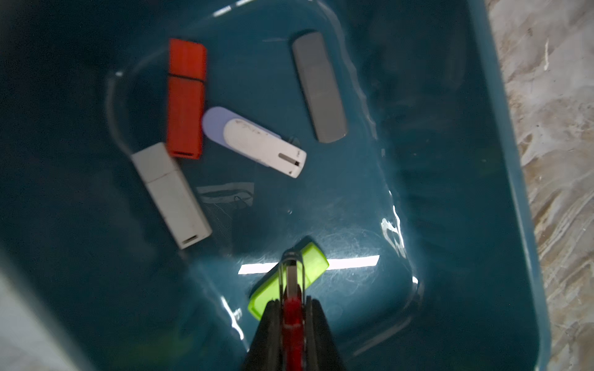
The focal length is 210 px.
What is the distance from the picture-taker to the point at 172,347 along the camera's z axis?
0.100m

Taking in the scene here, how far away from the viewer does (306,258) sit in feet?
0.436

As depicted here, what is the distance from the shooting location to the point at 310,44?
11.3 cm

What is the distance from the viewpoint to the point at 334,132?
12.2cm

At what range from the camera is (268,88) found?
0.384 ft

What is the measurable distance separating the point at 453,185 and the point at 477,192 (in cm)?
1.0

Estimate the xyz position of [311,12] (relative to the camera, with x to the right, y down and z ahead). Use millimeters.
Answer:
(9, -90, 112)

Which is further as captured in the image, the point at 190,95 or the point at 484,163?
the point at 190,95

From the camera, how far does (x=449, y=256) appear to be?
0.117m

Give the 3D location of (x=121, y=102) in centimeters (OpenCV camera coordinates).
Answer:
(-9.2, -4.4, 11.0)

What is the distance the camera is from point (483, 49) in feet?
0.211

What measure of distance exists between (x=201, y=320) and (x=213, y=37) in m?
0.150

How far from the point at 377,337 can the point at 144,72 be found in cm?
21.4

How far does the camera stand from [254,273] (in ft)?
0.442

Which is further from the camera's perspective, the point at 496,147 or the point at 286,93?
the point at 286,93

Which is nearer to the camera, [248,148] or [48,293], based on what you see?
[48,293]

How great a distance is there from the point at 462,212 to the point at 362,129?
0.065 metres
